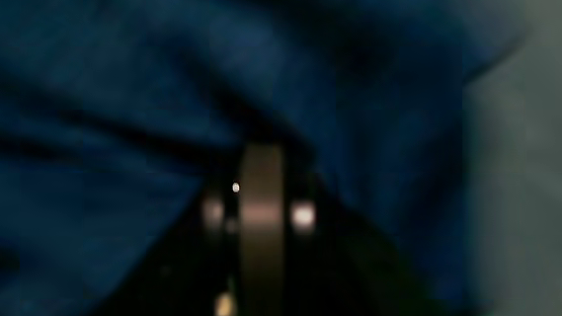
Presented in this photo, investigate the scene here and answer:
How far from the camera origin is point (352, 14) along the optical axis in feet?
0.422

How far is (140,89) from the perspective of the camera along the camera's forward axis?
0.454 ft

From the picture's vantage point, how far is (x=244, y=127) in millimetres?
134

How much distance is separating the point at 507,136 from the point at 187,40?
80mm

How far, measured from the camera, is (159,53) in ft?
0.460

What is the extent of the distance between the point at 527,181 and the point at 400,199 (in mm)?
30

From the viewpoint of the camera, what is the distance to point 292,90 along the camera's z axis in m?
0.130

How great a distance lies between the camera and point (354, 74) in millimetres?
130

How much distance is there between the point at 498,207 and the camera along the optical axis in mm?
128

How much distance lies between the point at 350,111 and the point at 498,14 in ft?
0.138

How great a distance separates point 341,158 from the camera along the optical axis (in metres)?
0.128

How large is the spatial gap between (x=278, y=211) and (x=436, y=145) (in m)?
0.050

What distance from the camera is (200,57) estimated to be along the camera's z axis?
0.135 meters

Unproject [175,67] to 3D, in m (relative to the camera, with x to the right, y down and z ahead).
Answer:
(-0.027, -0.022, 0.139)

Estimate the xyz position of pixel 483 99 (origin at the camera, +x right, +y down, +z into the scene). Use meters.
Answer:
(0.048, -0.014, 0.132)

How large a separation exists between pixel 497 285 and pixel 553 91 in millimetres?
47

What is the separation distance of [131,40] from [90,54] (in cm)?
1.1

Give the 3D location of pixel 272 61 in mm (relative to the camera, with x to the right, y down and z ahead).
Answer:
(-2, -22, 131)
